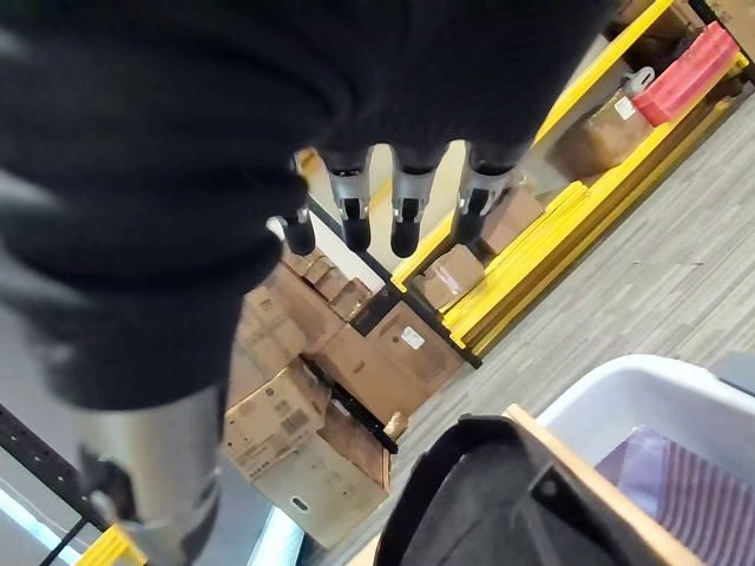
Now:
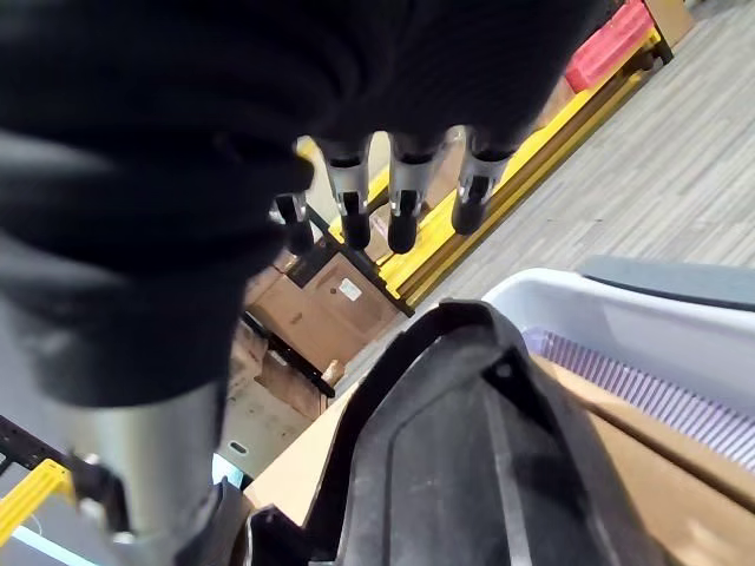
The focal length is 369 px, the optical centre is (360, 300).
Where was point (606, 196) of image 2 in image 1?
[703, 236]
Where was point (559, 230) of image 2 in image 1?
[649, 275]
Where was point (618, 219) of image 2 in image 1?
[721, 264]
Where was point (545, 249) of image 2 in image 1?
[634, 297]
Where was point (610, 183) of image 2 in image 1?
[706, 221]
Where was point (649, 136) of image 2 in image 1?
[747, 168]
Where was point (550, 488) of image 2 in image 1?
out of view
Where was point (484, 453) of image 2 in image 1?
out of view
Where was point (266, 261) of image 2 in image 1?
on the gripper
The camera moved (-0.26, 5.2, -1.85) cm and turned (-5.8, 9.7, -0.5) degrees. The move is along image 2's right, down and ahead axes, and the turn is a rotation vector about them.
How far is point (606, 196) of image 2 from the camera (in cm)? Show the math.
Same point in image 1: (703, 236)
Lens distortion: small
Corrected for the turn = (703, 236) rotated by (5.8, -9.7, 0.5) degrees = (608, 210)
Disparity in y = 210 - 196 = 14 px
Pixels from centre = 210 - 300 = -90 px
Depth = (focal length * move down - pixels from centre * move ahead) / disparity = (369 * 5.2 - (-90) * (-1.85)) / 14 = (1918.8 - 166.5) / 14 = 1752.3 / 14 = 125.2 cm
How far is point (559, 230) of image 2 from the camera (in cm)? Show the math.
Same point in image 1: (649, 275)
Lens distortion: small
Corrected for the turn = (649, 275) rotated by (5.8, -9.7, 0.5) degrees = (562, 244)
Disparity in y = 244 - 230 = 14 px
Pixels from centre = 244 - 300 = -56 px
Depth = (focal length * move down - pixels from centre * move ahead) / disparity = (369 * 5.2 - (-56) * (-1.85)) / 14 = (1918.8 - 103.6) / 14 = 1815.2 / 14 = 129.7 cm
